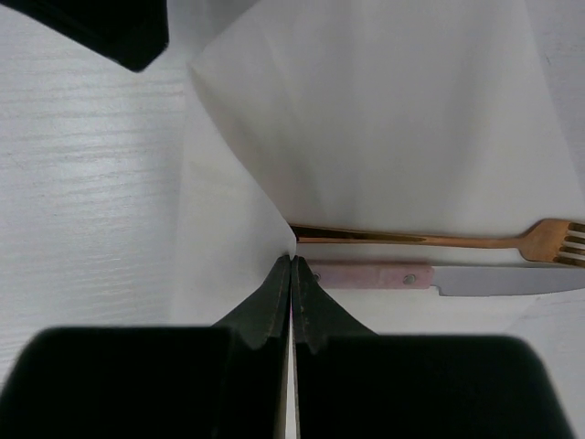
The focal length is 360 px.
Prompt: Straight-line distance, the copper fork located at (x=430, y=240) to the point at (x=276, y=334)? Give it in centimetres. Format: JSON
Response: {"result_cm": 13.2}

Prompt: How far does the camera sit from the pink-handled knife located at (x=457, y=279)? Give it in centimetres. Format: JSON
Response: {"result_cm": 19.8}

